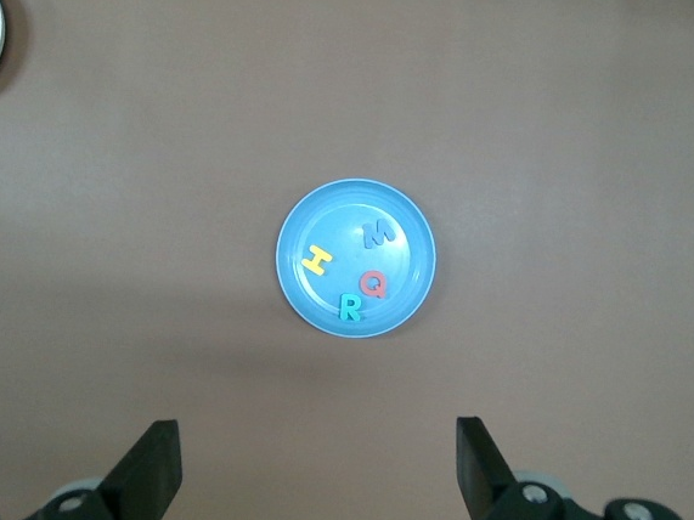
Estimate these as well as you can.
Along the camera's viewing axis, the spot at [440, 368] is 600 millimeters out.
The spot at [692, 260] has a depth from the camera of 576 millimeters.
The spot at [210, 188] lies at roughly 617 millimeters from the camera.
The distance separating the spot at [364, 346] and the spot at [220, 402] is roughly 203 millimeters.
